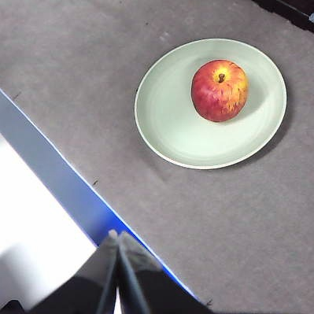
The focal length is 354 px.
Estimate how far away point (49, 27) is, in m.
0.64
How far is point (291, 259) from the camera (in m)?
0.41
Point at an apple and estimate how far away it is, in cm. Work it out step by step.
Position in the image: (220, 91)
Edge pixels: (219, 60), (219, 122)
Size in pixels = 122 - 60 = 62 px
Real size ~ 7.8 cm
Distance = focal length * real size / size in pixels = 354 * 7.8 / 62 = 44.5 cm
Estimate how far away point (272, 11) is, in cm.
52.8
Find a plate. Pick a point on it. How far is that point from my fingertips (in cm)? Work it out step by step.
Where the fingertips would meet: pixel (118, 243), depth ~ 13.4 cm
Plate: pixel (175, 129), depth ~ 50.5 cm
Forward = object depth - fingertip depth = 50.5 - 13.4 = 37.1 cm
Right of the fingertips ~ 8.1 cm
Down from the fingertips ~ -9.1 cm
Total distance = sqrt(forward**2 + right**2 + down**2) = sqrt(37.1**2 + 8.1**2 + (-9.1)**2) = 39.0 cm
